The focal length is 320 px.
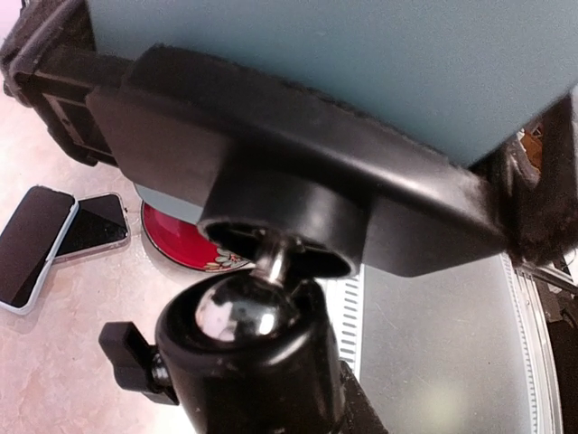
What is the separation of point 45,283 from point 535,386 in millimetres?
725

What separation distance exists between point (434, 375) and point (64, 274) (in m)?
0.45

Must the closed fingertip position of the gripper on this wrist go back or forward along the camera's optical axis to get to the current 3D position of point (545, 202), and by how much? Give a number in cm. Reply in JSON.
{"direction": "back", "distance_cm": 5.8}

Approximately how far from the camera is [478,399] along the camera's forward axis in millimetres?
339

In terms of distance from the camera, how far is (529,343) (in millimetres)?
440

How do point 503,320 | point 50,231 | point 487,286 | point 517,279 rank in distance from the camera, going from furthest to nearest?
point 517,279 > point 487,286 > point 503,320 > point 50,231

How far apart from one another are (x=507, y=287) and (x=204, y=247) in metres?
0.55

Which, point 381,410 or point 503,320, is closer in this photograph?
point 381,410

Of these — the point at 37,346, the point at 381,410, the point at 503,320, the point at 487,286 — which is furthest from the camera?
the point at 487,286

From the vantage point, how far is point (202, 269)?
32.2cm

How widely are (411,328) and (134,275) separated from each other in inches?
13.50

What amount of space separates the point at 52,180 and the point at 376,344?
1.499ft

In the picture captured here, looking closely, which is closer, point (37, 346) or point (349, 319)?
point (37, 346)

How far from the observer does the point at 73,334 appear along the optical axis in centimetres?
24.3

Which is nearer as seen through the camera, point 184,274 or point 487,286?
point 184,274

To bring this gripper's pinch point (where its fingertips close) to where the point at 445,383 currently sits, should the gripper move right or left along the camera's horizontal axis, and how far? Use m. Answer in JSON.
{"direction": "right", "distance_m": 0.201}

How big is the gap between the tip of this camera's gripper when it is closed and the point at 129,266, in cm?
27.7

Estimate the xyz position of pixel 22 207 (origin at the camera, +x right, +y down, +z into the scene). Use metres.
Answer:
(-0.302, -0.011, 0.270)

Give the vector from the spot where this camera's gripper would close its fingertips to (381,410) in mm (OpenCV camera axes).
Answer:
(100, 162, 203)

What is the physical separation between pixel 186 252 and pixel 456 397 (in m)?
0.38

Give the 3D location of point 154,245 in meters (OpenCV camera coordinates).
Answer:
(-0.142, 0.029, 0.315)

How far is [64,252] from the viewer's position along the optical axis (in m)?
0.28

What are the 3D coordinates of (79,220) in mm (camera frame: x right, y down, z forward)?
(-236, 3, 304)

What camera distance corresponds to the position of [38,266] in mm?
245

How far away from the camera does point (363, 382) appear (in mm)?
314

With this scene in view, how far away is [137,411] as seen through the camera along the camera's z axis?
22.5 cm

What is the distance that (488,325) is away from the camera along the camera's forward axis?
0.43 m
